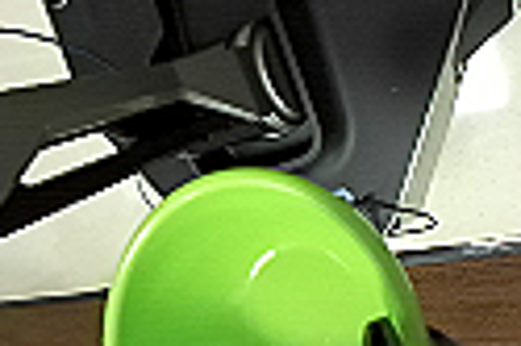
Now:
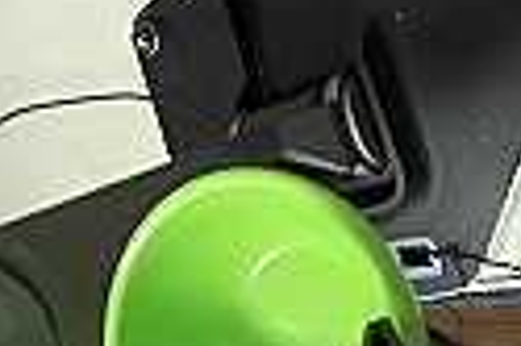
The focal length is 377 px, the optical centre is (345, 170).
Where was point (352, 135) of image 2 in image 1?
[264, 85]
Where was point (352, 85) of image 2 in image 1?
[264, 34]
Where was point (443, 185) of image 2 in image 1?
[358, 136]
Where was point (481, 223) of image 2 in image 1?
[394, 171]
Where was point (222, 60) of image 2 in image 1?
[138, 13]
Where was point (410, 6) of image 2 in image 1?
out of view
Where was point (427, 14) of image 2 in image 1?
out of view
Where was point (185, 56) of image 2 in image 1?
[97, 9]
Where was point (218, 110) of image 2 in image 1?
[136, 67]
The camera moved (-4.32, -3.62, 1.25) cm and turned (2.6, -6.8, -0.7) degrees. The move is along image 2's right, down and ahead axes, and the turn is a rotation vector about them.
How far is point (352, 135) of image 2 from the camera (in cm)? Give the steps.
Same point in image 1: (264, 85)
Lens distortion: small
Without the rotation = (264, 85) rotated by (-2.6, 6.8, 0.7) degrees = (311, 103)
Shift in x = 311 − 352 = -41 px
Pixels from centre = 311 − 345 = -34 px
Depth = (focal length × move right − pixels from centre × move ahead) / shift = (377 × (-4.32) − (-34) × 1.25) / (-41) = (-1628.64 − (-42.5)) / (-41) = -1586.14 / (-41) = 38.7 cm
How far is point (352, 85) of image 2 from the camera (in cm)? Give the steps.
Same point in image 1: (264, 34)
Lens distortion: small
Without the rotation = (264, 34) rotated by (-2.6, 6.8, 0.7) degrees = (312, 55)
Shift in x = 312 − 352 = -40 px
Pixels from centre = 312 − 345 = -33 px
Depth = (focal length × move right − pixels from centre × move ahead) / shift = (377 × (-4.32) − (-33) × 1.25) / (-40) = (-1628.64 − (-41.25)) / (-40) = -1587.39 / (-40) = 39.7 cm
